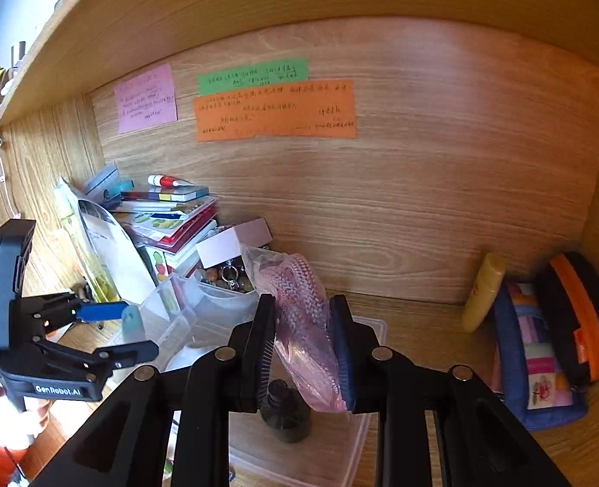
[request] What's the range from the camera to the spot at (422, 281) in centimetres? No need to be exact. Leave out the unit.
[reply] 33
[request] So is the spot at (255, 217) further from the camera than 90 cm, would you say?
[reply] No.
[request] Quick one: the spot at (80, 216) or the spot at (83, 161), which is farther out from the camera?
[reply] spot at (83, 161)
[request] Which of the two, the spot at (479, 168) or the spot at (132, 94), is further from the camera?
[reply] spot at (132, 94)
